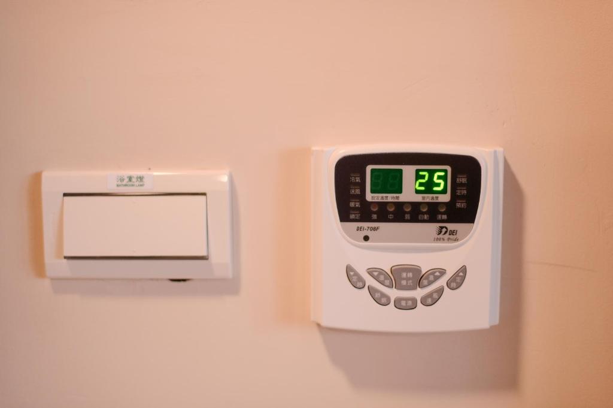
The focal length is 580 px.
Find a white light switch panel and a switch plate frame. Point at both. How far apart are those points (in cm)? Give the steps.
White light switch panel: at (137, 224), depth ≈ 37.0 cm
Switch plate frame: at (150, 186), depth ≈ 37.4 cm
Difference across the image ≈ 2.5 cm
Depth difference = 37.4 - 37.0 = 0.4 cm
Straight-line distance = sqrt(difference across the image^2 + depth difference^2) = sqrt(2.5^2 + 0.4^2) = 2.5 cm
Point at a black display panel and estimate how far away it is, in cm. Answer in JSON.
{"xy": [388, 183], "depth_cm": 36.1}
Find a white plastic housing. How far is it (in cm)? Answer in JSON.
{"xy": [385, 255], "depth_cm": 36.5}
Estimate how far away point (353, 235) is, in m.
0.36
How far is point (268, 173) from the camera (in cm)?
38.3
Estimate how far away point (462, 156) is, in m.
0.36
